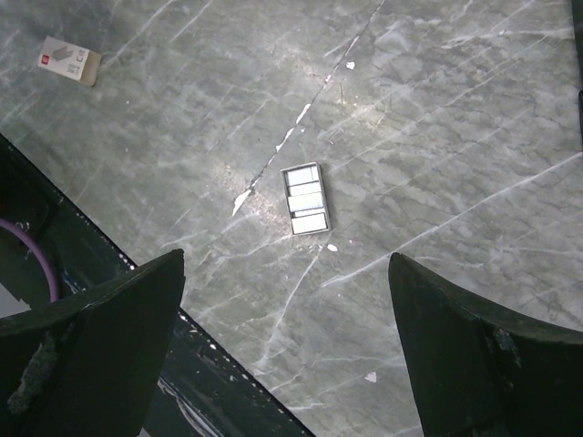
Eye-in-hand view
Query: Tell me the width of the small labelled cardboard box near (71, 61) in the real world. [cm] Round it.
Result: Maybe 3 cm.
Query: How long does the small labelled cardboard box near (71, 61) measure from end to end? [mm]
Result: Looks like 58 mm.
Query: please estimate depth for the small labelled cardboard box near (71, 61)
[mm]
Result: Looks like 336 mm.
